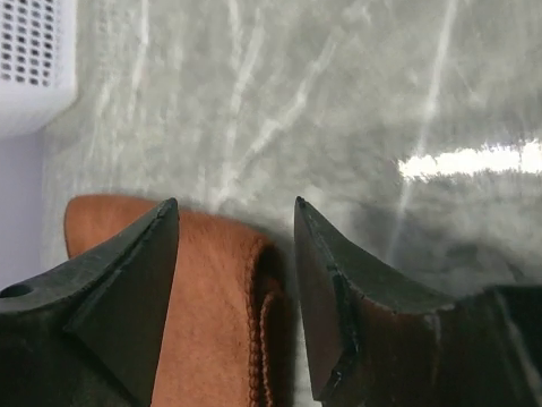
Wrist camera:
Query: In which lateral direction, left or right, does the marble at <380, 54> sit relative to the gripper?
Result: right
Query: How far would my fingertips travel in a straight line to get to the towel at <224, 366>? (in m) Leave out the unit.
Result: 0.096
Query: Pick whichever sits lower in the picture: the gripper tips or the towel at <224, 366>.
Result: the towel at <224, 366>
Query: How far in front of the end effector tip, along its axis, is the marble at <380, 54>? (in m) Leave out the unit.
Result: 0.037
